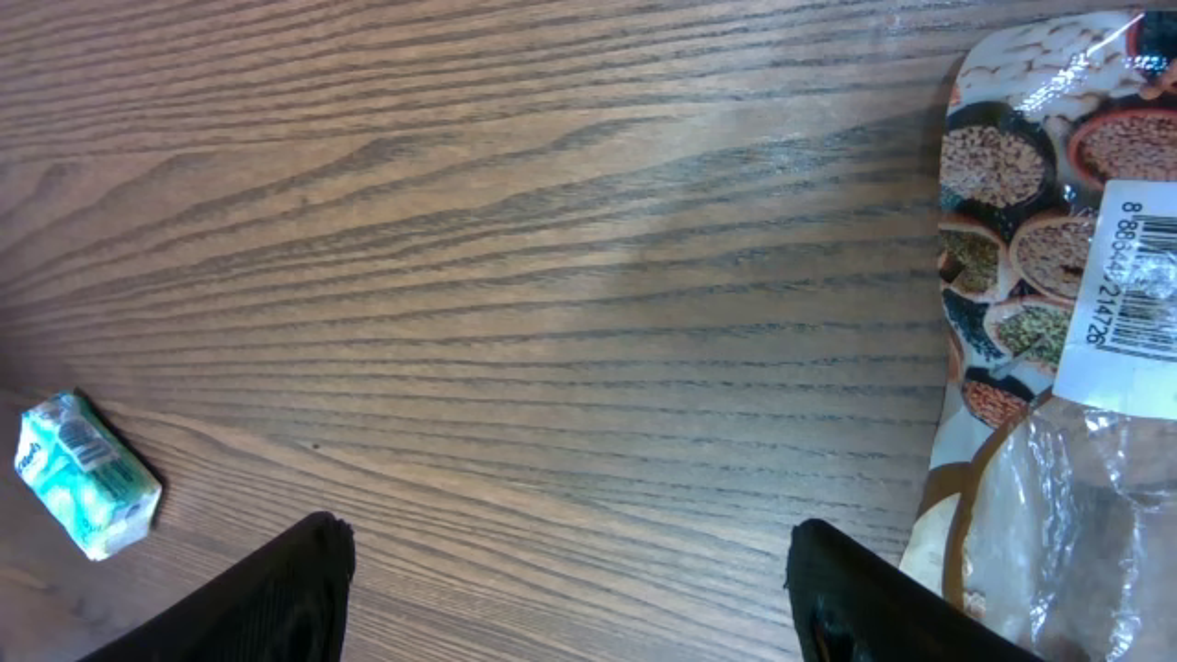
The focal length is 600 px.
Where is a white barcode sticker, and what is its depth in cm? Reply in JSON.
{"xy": [1141, 276], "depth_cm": 9.7}
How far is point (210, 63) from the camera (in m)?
0.203
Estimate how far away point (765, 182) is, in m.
0.145
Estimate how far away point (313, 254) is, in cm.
21.3
